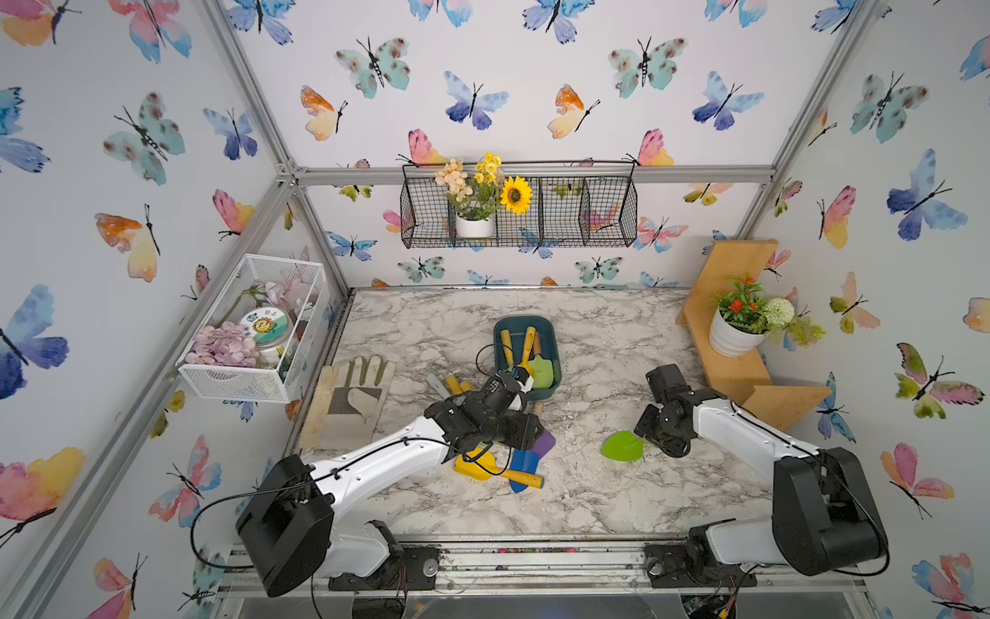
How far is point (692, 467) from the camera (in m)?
0.885
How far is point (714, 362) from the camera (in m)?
0.983
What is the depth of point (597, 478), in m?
0.864
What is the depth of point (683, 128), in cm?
90.1
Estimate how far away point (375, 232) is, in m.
1.106
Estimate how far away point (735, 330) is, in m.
0.889
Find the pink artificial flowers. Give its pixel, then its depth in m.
(240, 352), 0.612 m
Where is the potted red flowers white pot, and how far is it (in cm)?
(744, 314), 88.3 cm
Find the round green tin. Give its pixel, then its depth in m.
(268, 326), 0.668 m
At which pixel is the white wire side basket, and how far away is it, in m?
(259, 336), 0.652 m
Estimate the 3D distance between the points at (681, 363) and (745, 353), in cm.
15.1
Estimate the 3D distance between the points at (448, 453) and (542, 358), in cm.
52.3
